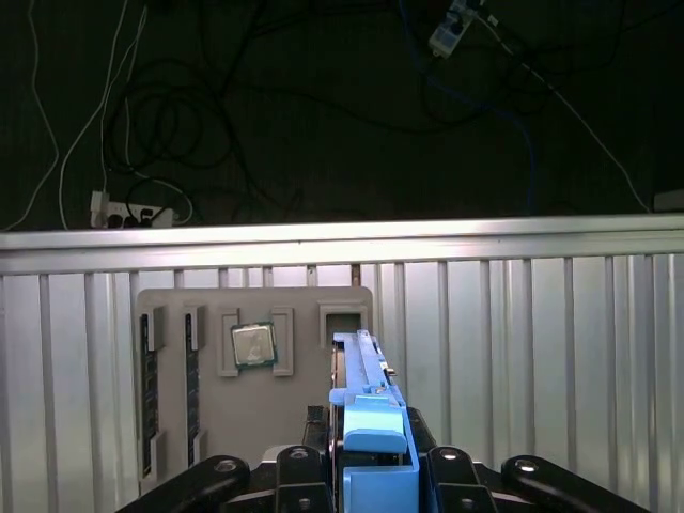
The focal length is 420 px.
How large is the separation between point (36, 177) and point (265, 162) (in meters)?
0.656

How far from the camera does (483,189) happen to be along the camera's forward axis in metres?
1.246

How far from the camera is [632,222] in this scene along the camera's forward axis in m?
0.394

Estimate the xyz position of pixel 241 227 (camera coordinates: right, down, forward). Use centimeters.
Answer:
(-9.1, -3.2, 38.1)

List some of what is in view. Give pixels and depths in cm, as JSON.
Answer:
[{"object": "small chip", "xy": [253, 344], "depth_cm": 36.2}, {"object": "grey tray", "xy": [251, 428], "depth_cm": 37.5}]

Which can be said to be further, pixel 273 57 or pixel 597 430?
pixel 273 57

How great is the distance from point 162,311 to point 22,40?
4.299 feet

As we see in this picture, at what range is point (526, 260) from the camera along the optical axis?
39.4 centimetres

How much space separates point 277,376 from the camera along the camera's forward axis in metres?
0.373

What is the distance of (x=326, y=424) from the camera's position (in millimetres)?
137

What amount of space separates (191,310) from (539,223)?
320mm

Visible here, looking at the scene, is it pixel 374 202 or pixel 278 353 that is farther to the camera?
pixel 374 202

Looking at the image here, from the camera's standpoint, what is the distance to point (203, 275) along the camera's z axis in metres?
0.380

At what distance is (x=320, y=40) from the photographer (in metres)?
1.214

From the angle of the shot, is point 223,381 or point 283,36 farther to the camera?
point 283,36

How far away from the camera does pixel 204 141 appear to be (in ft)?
3.972

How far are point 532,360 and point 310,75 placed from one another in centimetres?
107.1

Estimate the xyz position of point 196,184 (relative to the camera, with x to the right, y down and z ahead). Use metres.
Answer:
(-0.419, -0.223, 1.211)
